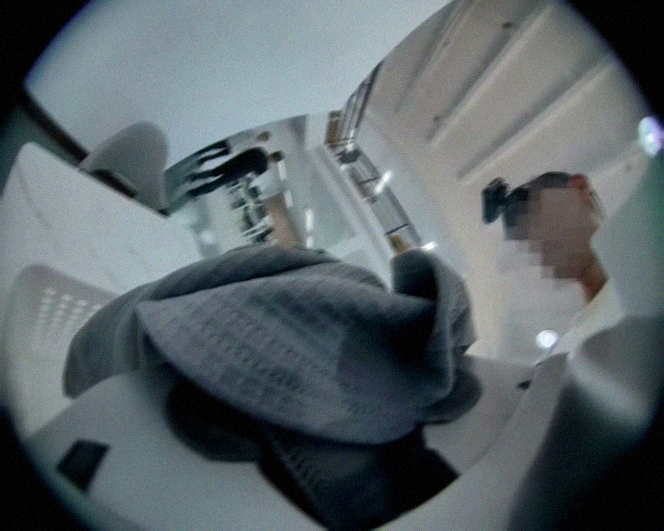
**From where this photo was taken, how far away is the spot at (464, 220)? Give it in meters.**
about 3.74 m

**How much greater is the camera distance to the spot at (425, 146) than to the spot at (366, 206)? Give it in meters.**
about 0.94 m

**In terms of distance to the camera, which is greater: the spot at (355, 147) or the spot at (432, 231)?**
the spot at (432, 231)

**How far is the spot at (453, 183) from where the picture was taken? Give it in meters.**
about 3.72 m

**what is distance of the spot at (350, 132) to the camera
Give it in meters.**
about 3.26 m

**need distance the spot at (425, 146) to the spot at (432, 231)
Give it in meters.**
about 2.93 m

